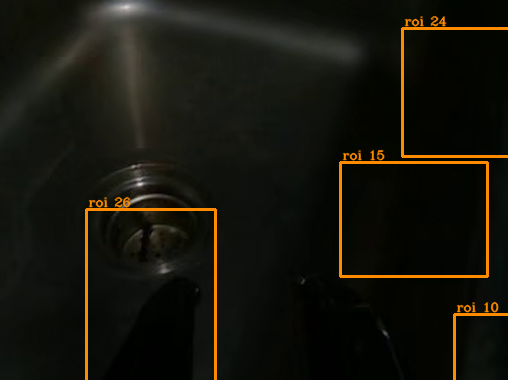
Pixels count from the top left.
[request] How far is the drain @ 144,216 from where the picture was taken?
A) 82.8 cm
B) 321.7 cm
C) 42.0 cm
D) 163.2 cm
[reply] C)
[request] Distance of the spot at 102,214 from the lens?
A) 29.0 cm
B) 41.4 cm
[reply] B)
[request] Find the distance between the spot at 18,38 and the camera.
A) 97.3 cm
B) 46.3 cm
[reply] B)
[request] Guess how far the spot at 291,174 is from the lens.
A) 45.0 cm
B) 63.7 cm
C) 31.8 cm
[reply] A)
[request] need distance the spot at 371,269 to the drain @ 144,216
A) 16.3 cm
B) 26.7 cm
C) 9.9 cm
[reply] A)
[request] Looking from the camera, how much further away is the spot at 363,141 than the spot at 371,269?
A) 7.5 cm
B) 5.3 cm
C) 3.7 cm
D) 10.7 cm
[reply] A)
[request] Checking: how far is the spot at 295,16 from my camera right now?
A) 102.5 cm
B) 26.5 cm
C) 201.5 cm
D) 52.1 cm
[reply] D)
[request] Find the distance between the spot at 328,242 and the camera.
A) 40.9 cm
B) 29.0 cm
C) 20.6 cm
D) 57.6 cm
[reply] A)
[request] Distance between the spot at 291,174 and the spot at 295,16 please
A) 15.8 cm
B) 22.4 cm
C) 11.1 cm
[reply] A)
